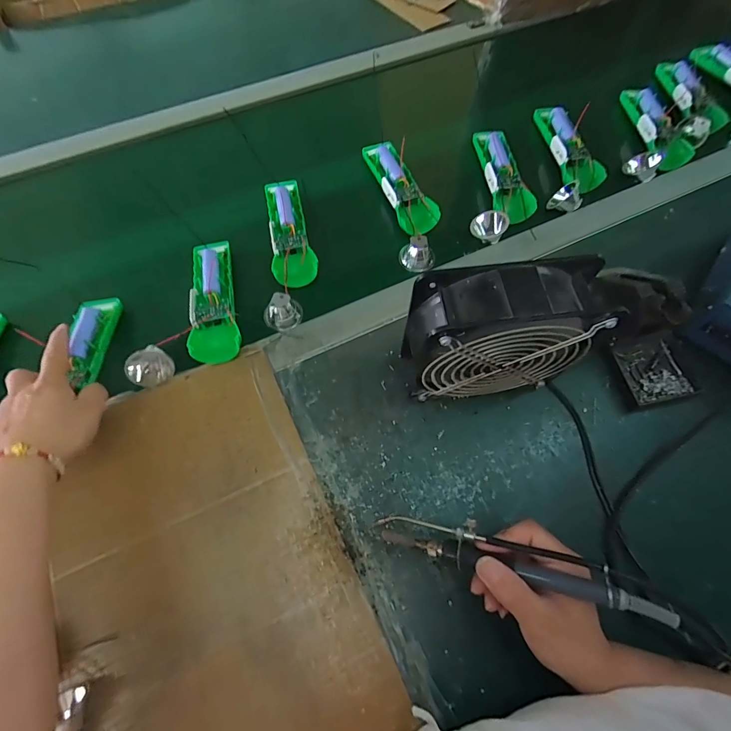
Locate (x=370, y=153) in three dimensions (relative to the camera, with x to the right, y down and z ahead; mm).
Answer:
(6, -276, 506)

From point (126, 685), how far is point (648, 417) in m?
0.502

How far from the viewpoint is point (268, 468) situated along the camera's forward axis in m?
0.362

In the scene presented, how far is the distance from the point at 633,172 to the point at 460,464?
1.327 feet

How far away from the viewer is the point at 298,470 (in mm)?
363

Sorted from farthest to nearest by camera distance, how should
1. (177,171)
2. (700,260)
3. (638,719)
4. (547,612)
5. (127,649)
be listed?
(177,171), (700,260), (127,649), (547,612), (638,719)

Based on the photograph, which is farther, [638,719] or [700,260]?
[700,260]

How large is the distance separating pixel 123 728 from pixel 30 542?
16.1 cm

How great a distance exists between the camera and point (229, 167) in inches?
22.33

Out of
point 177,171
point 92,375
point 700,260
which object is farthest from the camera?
point 177,171

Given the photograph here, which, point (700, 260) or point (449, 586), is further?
point (700, 260)

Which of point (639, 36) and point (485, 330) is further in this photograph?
point (639, 36)

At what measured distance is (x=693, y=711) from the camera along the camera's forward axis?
0.210 m

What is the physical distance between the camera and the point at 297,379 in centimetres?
40.5

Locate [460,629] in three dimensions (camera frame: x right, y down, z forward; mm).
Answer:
(77, 214, 316)

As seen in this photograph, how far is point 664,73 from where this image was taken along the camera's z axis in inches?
19.15

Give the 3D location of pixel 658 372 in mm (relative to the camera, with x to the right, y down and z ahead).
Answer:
(292, 7, 389)

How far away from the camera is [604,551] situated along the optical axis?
335 mm

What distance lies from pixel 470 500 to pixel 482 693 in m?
0.140

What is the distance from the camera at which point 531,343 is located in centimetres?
29.8

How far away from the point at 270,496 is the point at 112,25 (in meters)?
0.804

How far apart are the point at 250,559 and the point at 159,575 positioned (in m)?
0.075

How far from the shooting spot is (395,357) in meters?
0.413
